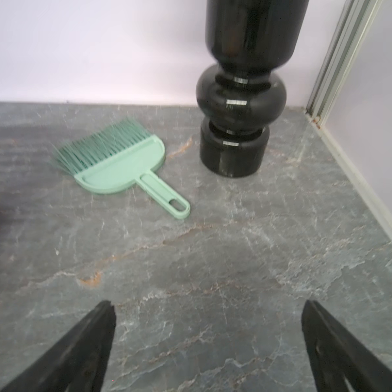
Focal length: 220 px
- the mint hand brush at column 123, row 166 horizontal offset from tool tip (centimeters): left: 11
- sideways offset of the black vase at column 238, row 102 from fingertips (centimeters): right: 3
- the mint hand brush at column 123, row 166 forward offset from the jaw tips along the tool axis (centimeters): 20
